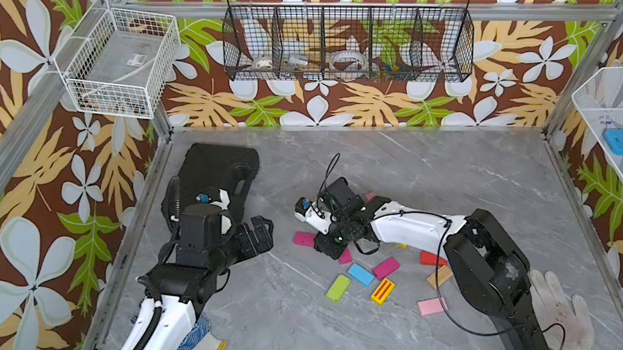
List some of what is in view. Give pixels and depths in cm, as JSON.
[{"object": "green block", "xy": [335, 293], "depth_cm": 90.2}, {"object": "blue block", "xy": [364, 276], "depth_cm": 92.2}, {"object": "magenta block", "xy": [387, 267], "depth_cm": 94.9}, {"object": "yellow red striped block", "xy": [384, 290], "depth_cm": 90.0}, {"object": "black wire basket", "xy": [296, 36], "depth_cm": 101.6}]
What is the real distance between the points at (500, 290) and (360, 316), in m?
0.398
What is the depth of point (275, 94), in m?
1.168
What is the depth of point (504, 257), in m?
0.584
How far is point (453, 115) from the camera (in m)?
1.228
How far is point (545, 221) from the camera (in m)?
1.032
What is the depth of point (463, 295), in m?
0.596
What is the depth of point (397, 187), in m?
1.103
